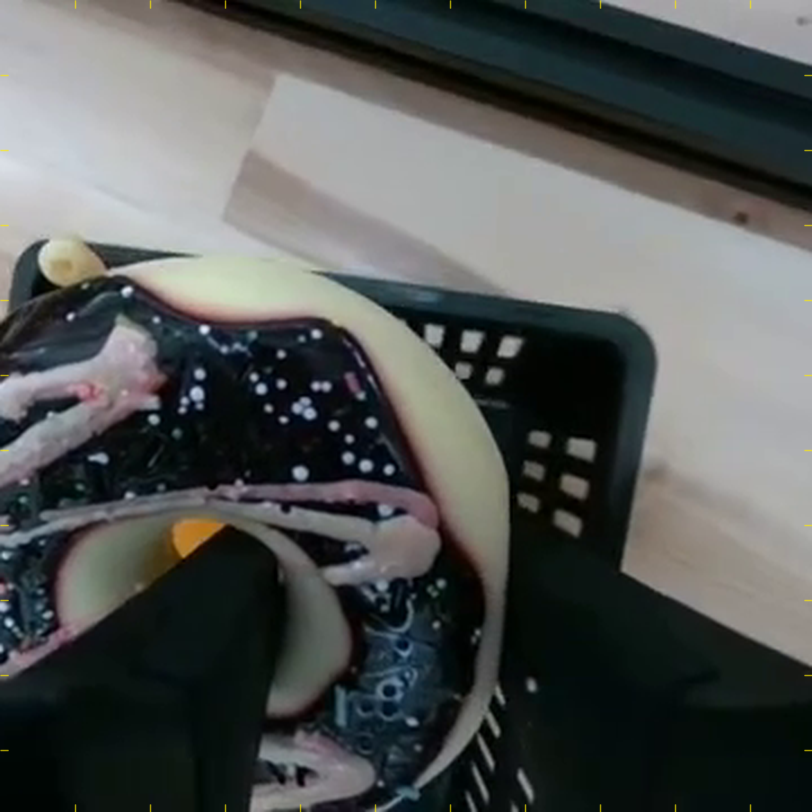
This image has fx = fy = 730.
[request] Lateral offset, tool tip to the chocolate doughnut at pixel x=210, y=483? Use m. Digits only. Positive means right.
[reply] -0.022
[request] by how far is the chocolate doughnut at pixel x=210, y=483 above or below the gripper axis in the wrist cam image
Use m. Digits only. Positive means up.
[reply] 0.017
